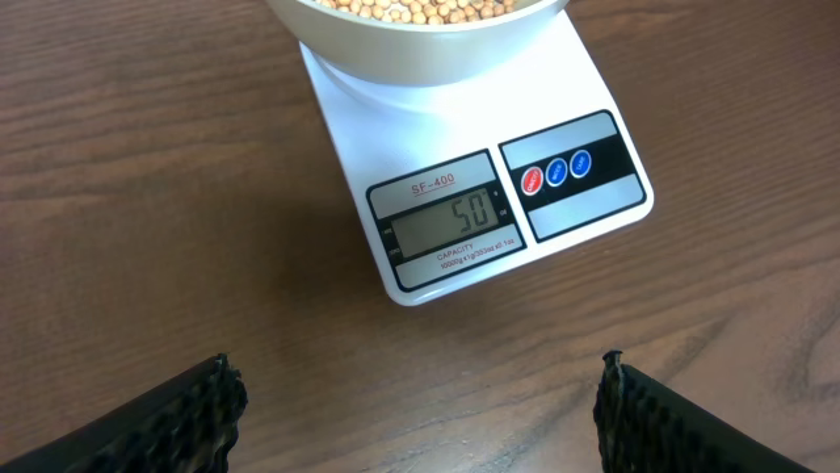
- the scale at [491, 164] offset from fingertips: Right: 3.6 cm, up: 0.8 cm, forward: 14.5 cm.
